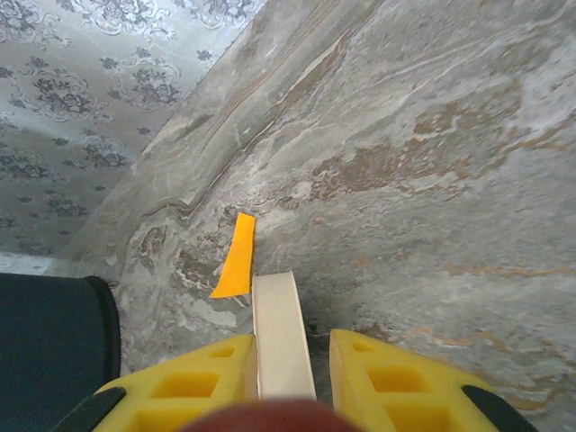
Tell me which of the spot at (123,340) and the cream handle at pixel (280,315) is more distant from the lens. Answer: the spot at (123,340)
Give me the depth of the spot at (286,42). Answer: ~28.0 cm
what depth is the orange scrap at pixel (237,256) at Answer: ~26.1 cm
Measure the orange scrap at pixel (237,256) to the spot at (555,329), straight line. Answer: ~19.1 cm
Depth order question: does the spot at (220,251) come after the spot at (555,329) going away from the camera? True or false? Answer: true
